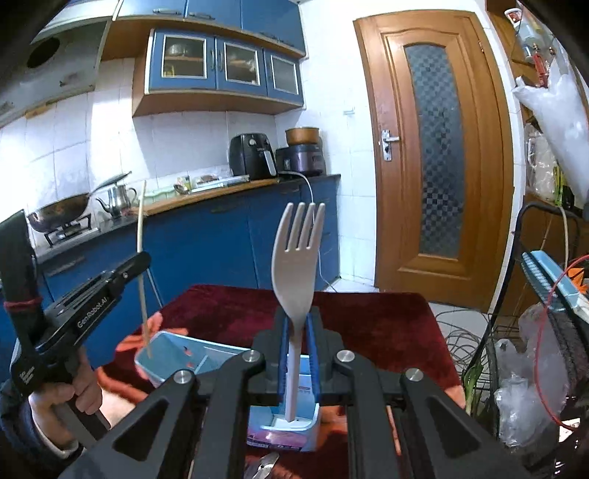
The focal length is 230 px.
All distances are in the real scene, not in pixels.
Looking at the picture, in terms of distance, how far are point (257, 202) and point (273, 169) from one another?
0.272m

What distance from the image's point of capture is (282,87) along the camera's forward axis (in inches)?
45.95

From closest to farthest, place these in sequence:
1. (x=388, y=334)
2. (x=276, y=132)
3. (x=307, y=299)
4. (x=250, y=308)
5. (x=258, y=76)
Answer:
(x=307, y=299), (x=388, y=334), (x=250, y=308), (x=258, y=76), (x=276, y=132)

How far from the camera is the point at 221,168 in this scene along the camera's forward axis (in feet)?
4.303

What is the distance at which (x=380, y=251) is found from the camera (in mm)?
1359

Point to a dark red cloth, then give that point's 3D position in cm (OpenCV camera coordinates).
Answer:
(368, 324), at (12.5, 11.7, 35.9)

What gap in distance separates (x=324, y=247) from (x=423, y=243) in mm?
636

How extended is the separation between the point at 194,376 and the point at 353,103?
1.538 m

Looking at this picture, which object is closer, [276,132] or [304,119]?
[304,119]

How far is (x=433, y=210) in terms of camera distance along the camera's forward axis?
1.080 metres

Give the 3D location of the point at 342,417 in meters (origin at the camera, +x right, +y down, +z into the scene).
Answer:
(0.055, 0.190, 0.213)

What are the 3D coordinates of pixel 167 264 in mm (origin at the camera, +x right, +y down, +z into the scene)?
(-446, 29, 703)

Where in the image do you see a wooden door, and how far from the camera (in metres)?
(434, 155), 0.958 metres

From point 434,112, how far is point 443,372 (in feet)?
4.078

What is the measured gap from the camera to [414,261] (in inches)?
48.93

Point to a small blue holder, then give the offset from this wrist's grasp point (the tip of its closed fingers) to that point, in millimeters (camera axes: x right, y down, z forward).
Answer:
(291,429), offset (-4, 109, 20)

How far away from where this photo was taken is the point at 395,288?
4.503ft

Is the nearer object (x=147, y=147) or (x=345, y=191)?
(x=147, y=147)

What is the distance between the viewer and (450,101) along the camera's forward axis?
2.541ft

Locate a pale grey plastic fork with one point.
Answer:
(296, 254)

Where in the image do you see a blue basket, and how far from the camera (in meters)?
(173,354), 0.231 meters

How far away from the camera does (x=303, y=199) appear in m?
1.218
